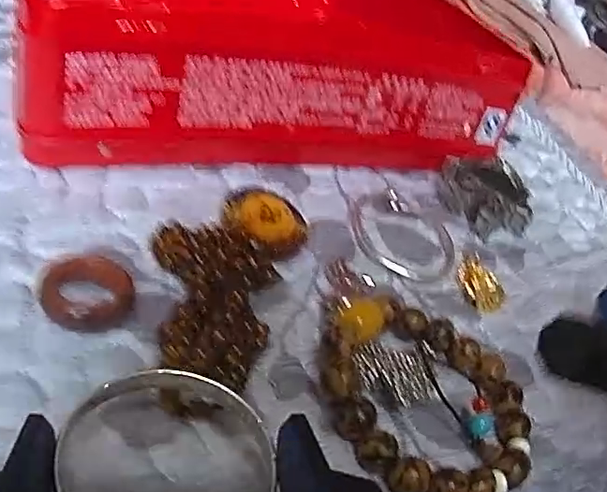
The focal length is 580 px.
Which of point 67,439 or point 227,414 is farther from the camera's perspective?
point 227,414

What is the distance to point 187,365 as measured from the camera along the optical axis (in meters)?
0.153

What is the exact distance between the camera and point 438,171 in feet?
0.975

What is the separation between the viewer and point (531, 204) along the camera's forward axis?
1.005 ft

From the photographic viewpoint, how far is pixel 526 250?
268 mm

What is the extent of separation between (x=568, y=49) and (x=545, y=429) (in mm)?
986

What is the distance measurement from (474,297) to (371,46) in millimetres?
109

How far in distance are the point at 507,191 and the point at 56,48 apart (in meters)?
0.207

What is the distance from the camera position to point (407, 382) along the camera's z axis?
173 millimetres

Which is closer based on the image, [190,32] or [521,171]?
[190,32]

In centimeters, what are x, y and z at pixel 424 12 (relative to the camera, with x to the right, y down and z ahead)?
(8.6, -15.3, 35.6)

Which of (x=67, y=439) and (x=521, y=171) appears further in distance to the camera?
(x=521, y=171)

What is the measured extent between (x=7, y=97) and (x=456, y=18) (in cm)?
26.1

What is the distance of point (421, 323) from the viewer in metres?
0.192

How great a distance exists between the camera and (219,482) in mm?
135

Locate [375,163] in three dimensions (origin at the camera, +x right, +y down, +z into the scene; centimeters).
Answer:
(3.5, -4.0, 27.5)

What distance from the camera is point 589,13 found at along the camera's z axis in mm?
1266

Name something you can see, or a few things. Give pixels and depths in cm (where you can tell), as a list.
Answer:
- open red tin (259, 52): 21.2 cm
- amber pendant (265, 223): 20.8 cm
- brown ring (87, 291)
- dark bead string (212, 296)
- silver bangle (165, 478)
- gold charm (483, 283): 22.9 cm
